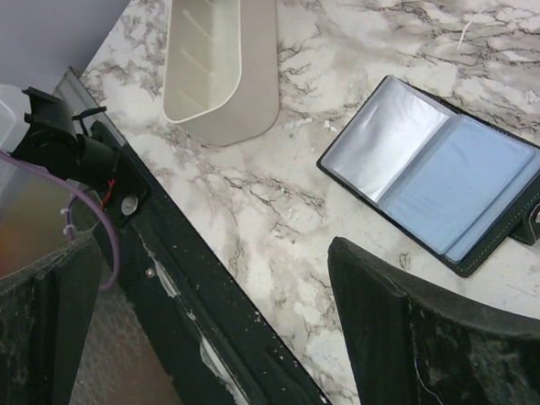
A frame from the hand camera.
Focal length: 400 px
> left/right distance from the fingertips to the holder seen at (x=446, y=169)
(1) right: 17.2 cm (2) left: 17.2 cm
1
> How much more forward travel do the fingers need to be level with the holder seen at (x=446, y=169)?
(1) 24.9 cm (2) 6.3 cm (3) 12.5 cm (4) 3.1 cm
3
